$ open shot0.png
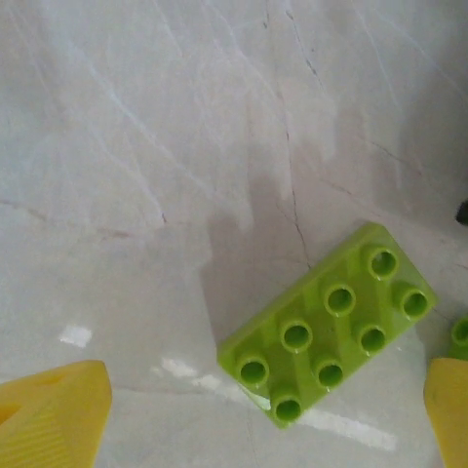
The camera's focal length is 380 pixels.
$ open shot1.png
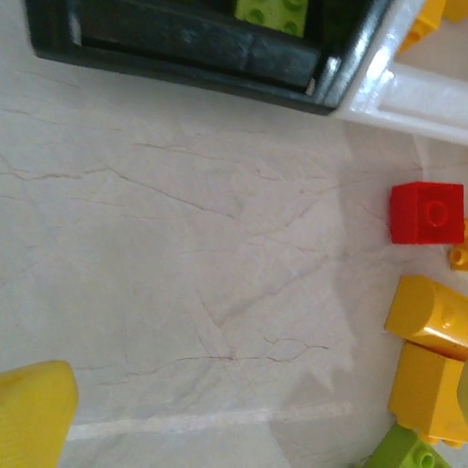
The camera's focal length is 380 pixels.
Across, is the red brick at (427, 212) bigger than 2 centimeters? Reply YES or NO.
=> YES.
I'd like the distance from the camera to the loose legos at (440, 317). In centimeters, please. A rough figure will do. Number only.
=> 19
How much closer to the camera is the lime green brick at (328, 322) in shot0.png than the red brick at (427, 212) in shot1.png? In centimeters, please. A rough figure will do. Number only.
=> 8
